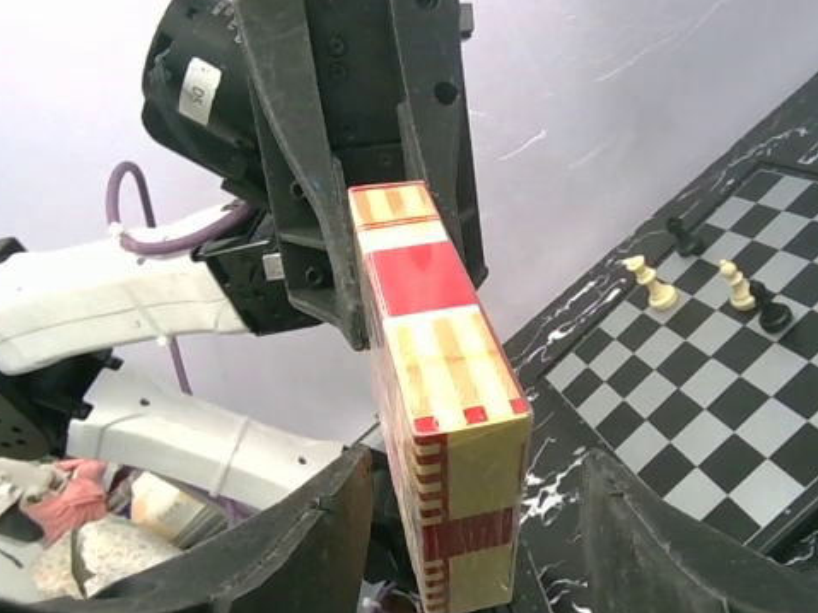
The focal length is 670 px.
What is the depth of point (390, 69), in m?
0.216
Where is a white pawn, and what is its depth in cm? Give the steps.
Position in the image: (660, 292)
Opposite edges: (625, 260), (671, 306)
Span in pixels = sqrt((671 - 625)^2 + (306 - 260)^2) = 65 px
Actual span: about 5.9 cm
Depth = focal length * actual span / span in pixels = 670 * 5.9 / 65 = 60.8 cm
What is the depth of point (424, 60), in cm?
21.0
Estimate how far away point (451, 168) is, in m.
0.205
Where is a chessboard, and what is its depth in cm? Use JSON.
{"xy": [747, 424], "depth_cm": 46.7}
